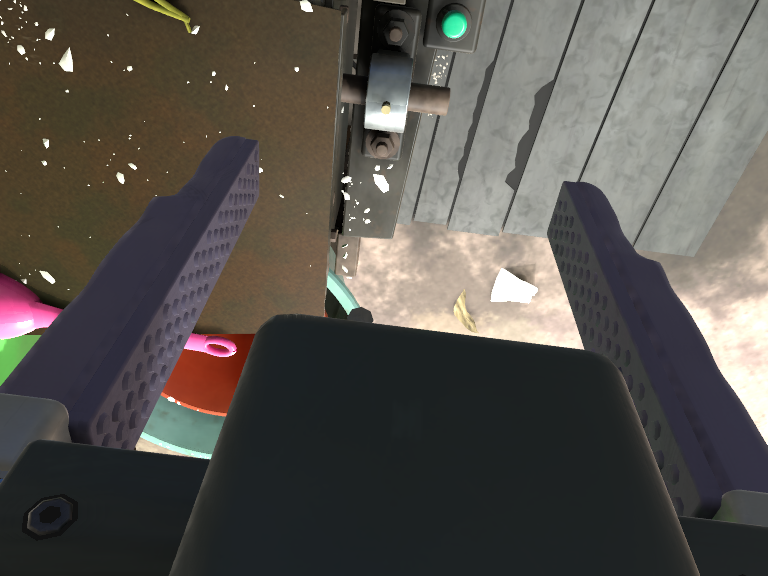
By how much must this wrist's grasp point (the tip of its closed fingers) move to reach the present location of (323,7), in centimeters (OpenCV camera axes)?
(-3.9, -12.1, 15.5)

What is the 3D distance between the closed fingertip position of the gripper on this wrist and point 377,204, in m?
0.341

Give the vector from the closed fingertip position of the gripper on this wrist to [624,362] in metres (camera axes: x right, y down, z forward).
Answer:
(0.036, 0.041, -0.058)

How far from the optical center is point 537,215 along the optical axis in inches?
51.72

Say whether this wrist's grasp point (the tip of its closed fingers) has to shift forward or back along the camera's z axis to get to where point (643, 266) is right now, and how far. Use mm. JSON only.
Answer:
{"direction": "back", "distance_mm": 38}

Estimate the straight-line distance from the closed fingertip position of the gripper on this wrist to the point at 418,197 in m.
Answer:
1.158

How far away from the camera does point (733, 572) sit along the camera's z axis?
0.198 feet

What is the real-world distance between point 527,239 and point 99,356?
1.322 metres

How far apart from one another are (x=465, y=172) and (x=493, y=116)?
128mm

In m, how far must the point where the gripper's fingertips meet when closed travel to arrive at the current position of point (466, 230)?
1.196

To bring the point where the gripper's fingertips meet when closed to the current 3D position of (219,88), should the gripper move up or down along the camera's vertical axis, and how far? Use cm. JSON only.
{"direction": "up", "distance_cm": 8.7}

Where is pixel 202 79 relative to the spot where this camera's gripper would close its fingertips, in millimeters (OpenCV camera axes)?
(-110, -92, 181)

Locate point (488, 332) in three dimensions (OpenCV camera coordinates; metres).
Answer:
(0.260, 0.111, 1.513)

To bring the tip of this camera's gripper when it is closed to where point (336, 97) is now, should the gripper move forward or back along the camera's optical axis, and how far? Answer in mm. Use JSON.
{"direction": "forward", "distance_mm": 184}

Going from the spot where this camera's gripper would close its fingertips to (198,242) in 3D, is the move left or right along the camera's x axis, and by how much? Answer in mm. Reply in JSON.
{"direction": "left", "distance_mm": 42}

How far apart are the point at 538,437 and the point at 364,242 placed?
4.414ft

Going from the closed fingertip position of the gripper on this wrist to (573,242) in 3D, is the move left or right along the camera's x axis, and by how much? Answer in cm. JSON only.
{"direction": "right", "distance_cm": 3.9}

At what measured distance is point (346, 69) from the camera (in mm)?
457

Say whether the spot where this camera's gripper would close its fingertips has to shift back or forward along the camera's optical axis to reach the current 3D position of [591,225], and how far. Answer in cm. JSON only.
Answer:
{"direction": "back", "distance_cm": 2.4}

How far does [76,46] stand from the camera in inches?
13.40
